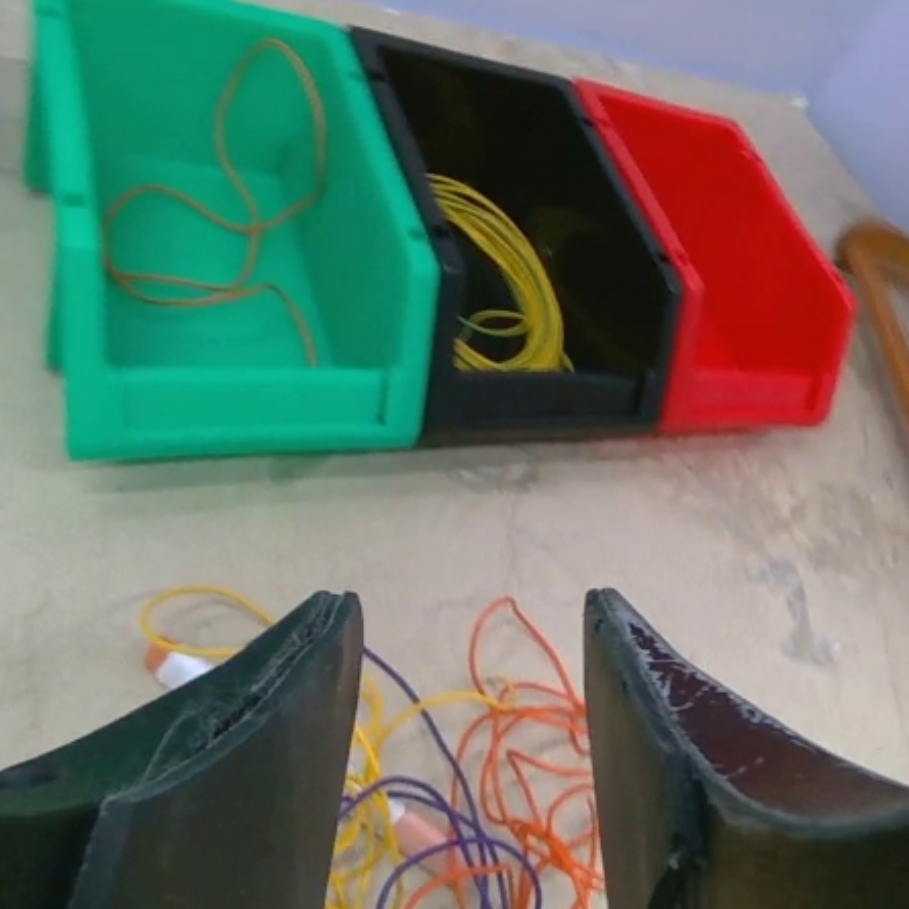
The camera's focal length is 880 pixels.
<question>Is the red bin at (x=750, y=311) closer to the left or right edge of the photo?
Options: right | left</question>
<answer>right</answer>
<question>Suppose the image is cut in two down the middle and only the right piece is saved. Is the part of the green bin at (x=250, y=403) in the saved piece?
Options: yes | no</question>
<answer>no</answer>
